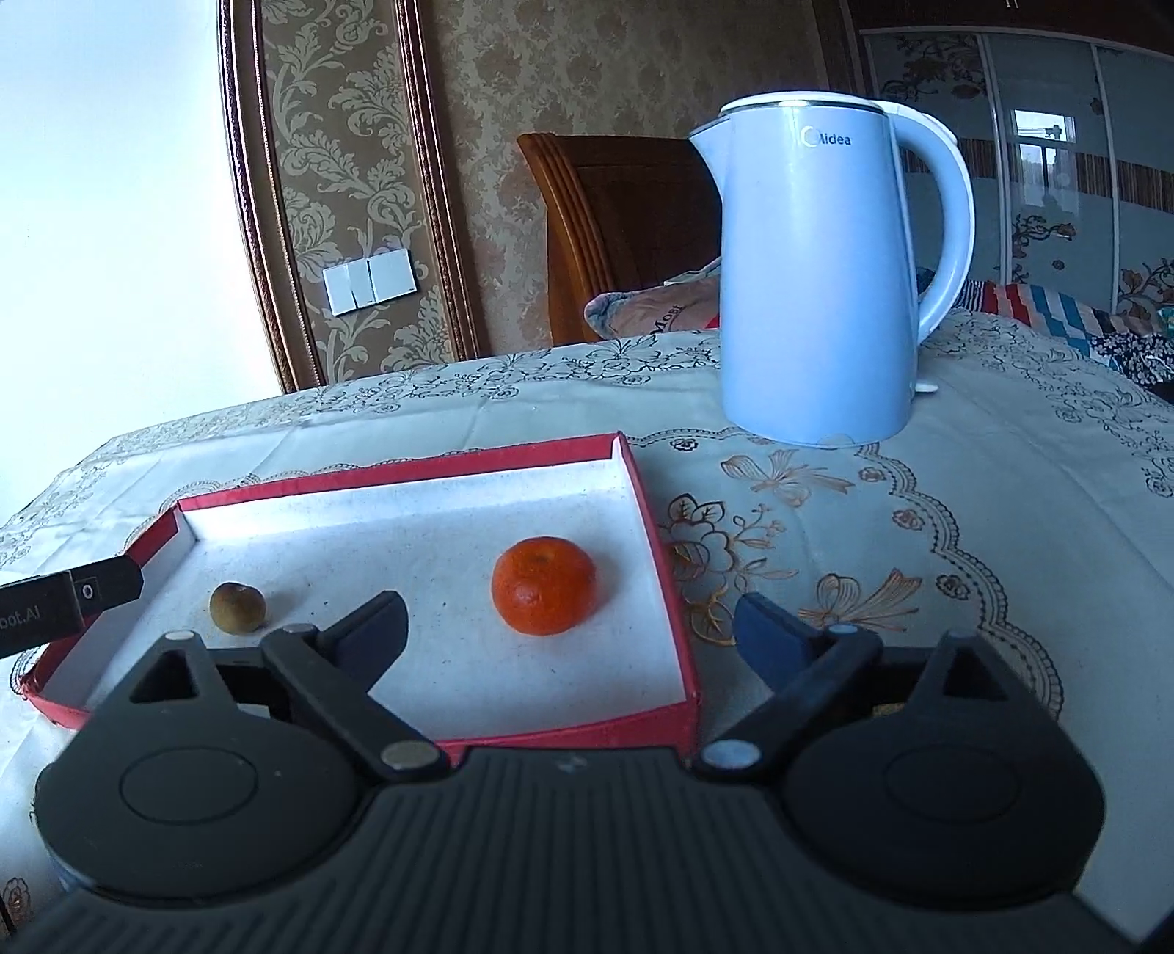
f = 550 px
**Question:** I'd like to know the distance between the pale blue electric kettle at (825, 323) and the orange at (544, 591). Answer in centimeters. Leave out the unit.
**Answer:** 24.0

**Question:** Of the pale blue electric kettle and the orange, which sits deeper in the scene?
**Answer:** pale blue electric kettle

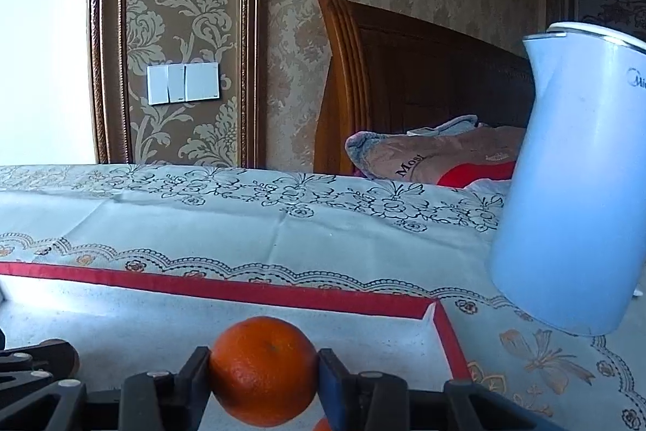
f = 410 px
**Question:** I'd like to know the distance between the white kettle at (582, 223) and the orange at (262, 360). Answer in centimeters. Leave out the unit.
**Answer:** 26.2

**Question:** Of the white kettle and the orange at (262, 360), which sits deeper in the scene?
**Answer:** white kettle

